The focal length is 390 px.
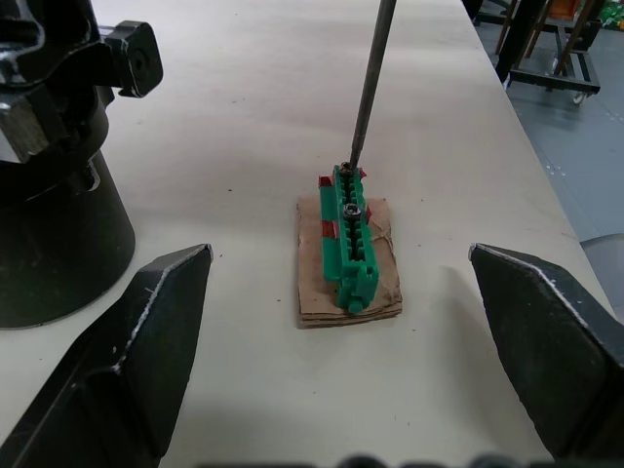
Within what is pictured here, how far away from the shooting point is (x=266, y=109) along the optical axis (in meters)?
0.179

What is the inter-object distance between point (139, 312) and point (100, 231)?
0.045m

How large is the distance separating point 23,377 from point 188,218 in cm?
5.9

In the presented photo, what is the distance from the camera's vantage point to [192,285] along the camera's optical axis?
0.086 m

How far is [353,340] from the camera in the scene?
94mm

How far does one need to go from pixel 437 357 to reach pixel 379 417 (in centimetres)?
2.1

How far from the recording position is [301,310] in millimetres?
96

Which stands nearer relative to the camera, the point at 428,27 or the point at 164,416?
the point at 164,416

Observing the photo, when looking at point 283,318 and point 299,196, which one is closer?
point 283,318

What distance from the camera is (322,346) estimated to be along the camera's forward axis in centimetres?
9.3

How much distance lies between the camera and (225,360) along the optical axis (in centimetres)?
9.0

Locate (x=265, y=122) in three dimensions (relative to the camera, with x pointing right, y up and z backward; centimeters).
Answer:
(-2.0, 4.7, -17.0)

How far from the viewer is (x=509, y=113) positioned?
0.185 meters

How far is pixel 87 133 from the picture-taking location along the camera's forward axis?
8.0 cm

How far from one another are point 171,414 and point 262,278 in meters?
0.043

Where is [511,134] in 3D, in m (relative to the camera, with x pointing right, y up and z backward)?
(0.088, 0.042, -0.170)

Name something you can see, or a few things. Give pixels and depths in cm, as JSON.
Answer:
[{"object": "brown card", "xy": [311, 278], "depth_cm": 10.5}, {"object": "green holder", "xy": [348, 237], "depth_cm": 10.3}]

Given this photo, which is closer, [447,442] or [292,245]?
[447,442]
